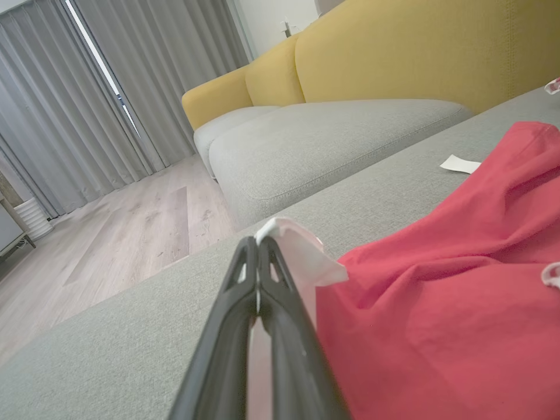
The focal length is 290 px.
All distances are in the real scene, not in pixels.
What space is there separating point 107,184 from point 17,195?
0.917 meters

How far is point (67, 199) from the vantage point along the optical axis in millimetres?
3139

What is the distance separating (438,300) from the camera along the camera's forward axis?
0.159m

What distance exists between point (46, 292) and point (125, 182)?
2.192m

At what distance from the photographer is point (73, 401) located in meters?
0.207

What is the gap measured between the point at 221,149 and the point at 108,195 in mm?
2667

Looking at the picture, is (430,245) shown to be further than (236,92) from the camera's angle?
No

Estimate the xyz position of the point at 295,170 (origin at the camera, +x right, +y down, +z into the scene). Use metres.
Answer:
(0.031, -0.081, 0.600)

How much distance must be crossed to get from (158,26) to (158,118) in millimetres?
943

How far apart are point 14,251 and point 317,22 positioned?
3.048 meters

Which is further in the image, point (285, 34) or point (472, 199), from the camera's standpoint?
point (285, 34)

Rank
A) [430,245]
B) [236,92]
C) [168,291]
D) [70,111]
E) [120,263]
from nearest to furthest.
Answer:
[430,245]
[168,291]
[120,263]
[236,92]
[70,111]

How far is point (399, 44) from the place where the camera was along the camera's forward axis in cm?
82.2

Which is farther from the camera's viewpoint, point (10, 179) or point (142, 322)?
point (10, 179)

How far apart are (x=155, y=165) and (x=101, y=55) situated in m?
1.260

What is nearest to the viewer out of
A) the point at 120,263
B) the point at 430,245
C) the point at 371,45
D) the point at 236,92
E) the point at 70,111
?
the point at 430,245

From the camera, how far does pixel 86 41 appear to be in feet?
9.166

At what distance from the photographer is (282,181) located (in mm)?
590

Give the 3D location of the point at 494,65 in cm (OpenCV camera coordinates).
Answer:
(44.7, -30.3, 62.2)

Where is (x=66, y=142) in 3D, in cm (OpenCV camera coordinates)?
(-237.7, -76.7, 298.5)

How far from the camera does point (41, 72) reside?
2730 mm

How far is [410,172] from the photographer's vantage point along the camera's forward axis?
0.349m

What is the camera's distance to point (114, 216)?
7.186 feet
